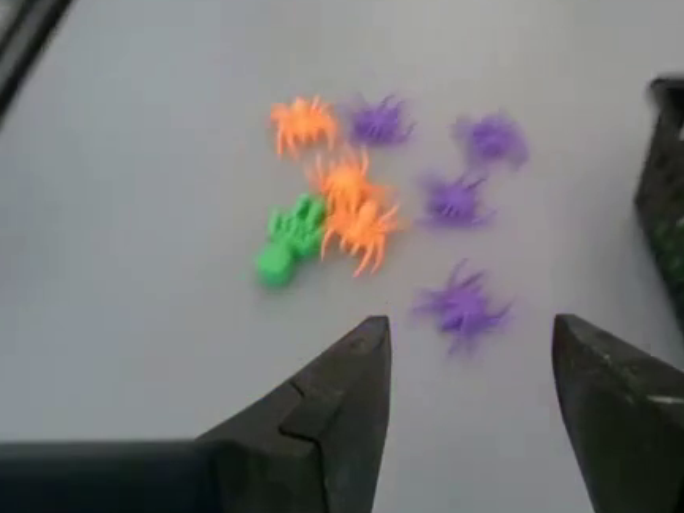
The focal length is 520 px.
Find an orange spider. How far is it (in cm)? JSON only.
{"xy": [304, 121], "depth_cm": 21.1}
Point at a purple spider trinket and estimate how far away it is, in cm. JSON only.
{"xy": [452, 197], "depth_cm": 19.8}
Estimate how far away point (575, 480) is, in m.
0.150
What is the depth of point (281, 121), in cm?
21.1
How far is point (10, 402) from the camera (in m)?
0.151
